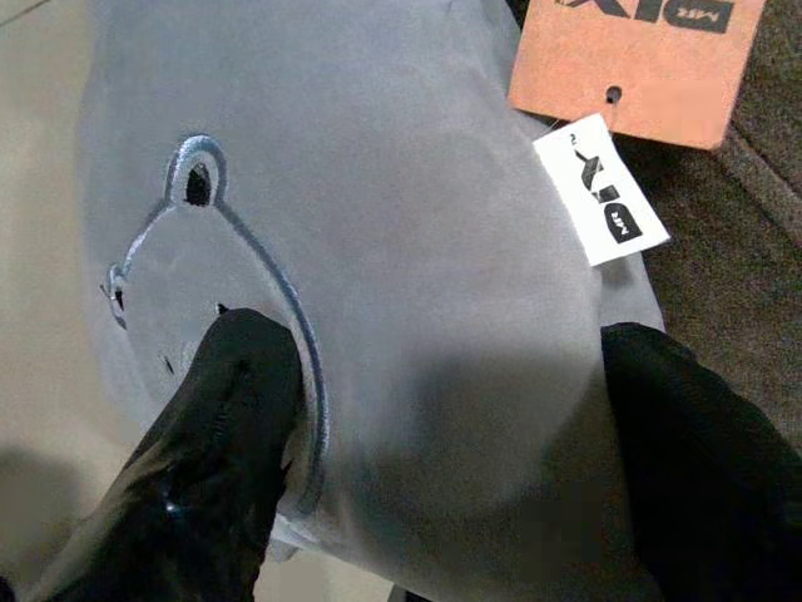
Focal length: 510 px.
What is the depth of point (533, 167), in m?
0.090
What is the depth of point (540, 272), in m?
0.083
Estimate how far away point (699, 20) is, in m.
0.087
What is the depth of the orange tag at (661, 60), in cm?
8.5
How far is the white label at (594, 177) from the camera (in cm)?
9.0
